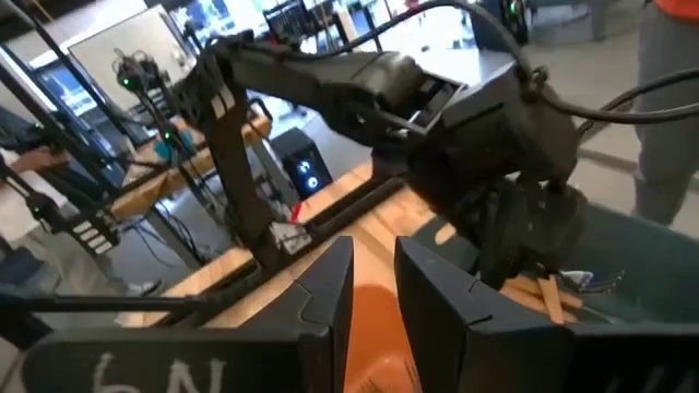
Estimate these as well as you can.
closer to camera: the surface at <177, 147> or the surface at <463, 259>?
The surface at <463, 259>
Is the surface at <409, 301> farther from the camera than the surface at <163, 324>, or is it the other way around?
The surface at <163, 324>
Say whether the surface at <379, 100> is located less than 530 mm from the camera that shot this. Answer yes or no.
Yes
